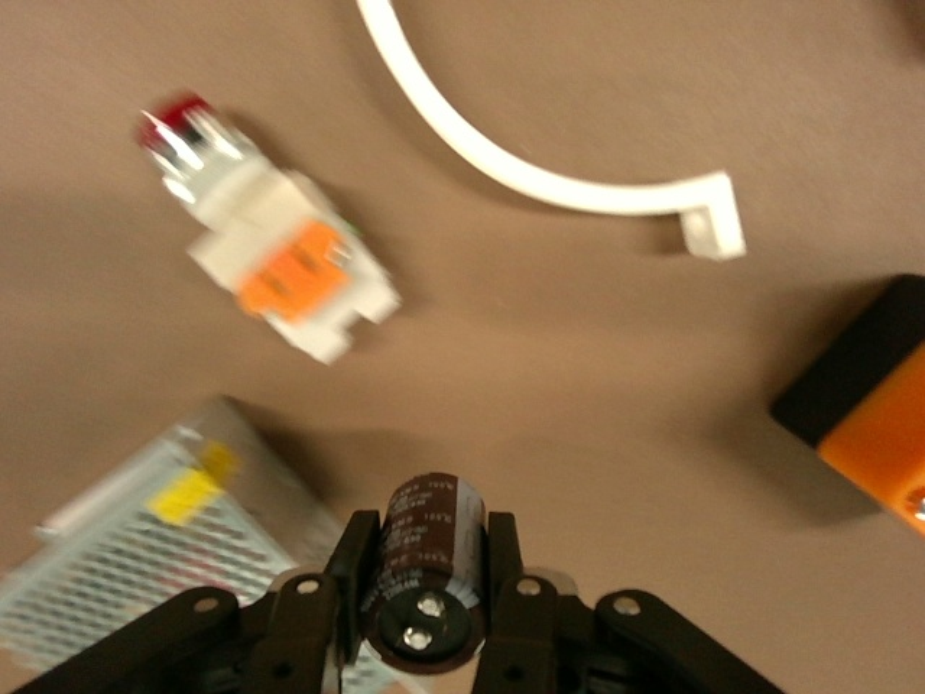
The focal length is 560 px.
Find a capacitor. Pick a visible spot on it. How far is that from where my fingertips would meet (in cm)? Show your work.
Where the fingertips would meet: pixel (431, 565), depth: about 16.4 cm
Capacitor: pixel (422, 607), depth: about 12.8 cm
Ahead = object depth - fingertip depth = 12.8 - 16.4 = -3.6 cm
Right of the fingertips: about 0.0 cm
Down from the fingertips: about -0.4 cm
Total distance = sqrt(ahead^2 + right^2 + down^2) = sqrt((-3.6)^2 + 0.0^2 + (-0.4)^2) = 3.6 cm
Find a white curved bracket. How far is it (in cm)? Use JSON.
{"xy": [704, 198], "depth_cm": 16.4}
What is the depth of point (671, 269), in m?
0.189
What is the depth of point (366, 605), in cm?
13.0
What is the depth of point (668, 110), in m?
0.174
